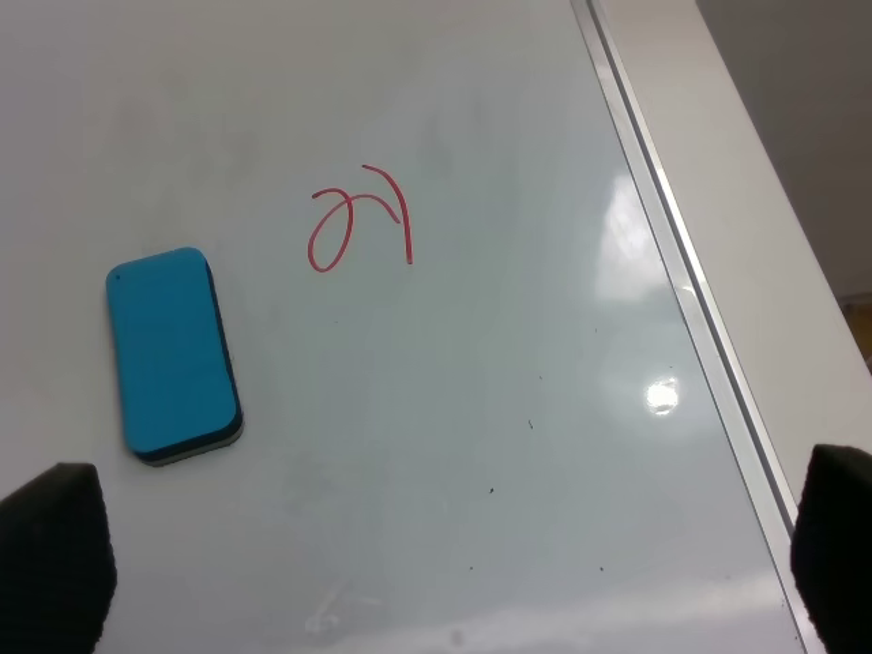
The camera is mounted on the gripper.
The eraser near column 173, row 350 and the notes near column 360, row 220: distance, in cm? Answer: It comes to 12.6cm.
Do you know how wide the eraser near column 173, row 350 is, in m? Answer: That'd be about 0.052m.
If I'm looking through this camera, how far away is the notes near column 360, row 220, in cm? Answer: Somewhere near 45.8cm.
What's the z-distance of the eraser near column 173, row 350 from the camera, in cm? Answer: The depth is 39.8cm.
